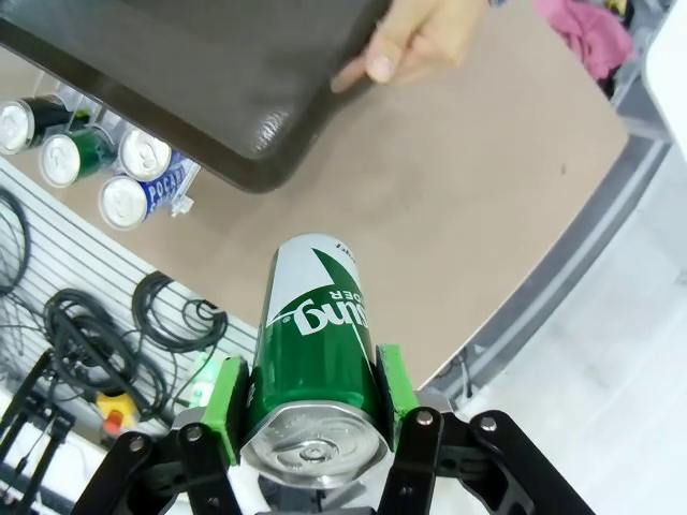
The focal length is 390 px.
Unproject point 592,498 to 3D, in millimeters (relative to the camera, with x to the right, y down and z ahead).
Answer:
(852, 799, 971)

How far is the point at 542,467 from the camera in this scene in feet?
0.26

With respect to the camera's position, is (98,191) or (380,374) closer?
(380,374)

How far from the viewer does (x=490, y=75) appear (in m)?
0.44

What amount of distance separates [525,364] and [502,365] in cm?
13.9

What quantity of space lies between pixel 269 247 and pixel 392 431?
41.1 centimetres

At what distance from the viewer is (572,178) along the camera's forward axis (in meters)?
0.51

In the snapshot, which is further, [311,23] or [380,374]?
[311,23]

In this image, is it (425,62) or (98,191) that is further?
(98,191)

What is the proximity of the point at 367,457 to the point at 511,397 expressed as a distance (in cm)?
174.8

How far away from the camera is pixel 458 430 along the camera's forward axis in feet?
0.33

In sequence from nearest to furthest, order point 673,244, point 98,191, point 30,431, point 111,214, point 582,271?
point 111,214 < point 98,191 < point 30,431 < point 673,244 < point 582,271

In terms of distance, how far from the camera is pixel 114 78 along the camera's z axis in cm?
27.4

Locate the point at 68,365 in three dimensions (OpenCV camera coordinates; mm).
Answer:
(-591, 213, 668)

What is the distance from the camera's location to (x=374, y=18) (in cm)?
28.9

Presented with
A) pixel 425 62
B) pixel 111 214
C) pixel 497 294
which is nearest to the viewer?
pixel 425 62

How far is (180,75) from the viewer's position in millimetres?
284

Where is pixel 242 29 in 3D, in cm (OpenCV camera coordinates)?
(-8.5, -19.7, 27.5)

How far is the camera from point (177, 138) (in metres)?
0.29

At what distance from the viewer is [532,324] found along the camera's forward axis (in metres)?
1.71

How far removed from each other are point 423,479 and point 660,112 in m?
0.75

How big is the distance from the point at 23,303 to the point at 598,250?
2.14m

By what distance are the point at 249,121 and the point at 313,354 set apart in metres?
0.25
